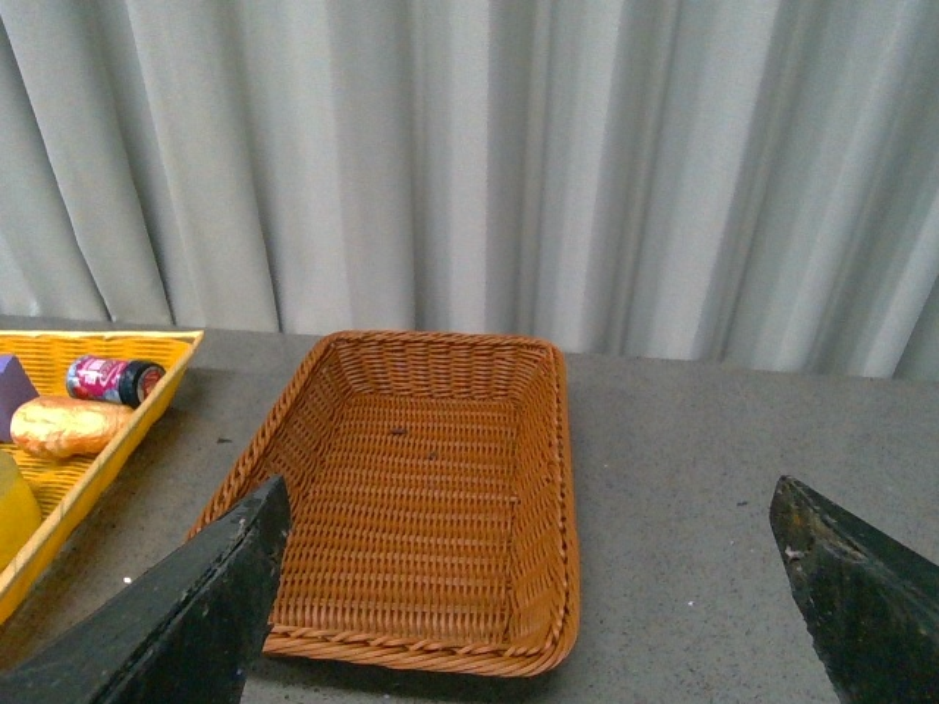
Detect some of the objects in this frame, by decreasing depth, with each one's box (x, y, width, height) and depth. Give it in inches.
- purple box: [0, 355, 38, 88]; 21.6 in
- bread roll: [10, 396, 124, 63]; 19.9 in
- brown wicker basket: [192, 331, 388, 345]; 19.7 in
- yellow bin: [0, 331, 202, 292]; 19.5 in

